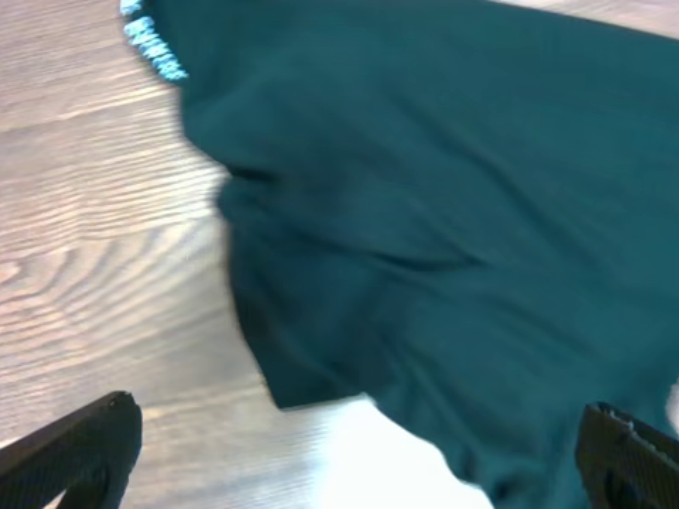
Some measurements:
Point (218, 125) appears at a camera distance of 326 millimeters.
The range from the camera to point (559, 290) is 337 millimeters.
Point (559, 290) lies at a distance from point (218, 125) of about 276 millimeters.
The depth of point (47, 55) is 323 millimeters.
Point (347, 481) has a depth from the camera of 345 millimeters.
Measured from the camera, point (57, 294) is 333 millimeters away.
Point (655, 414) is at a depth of 346 millimeters.
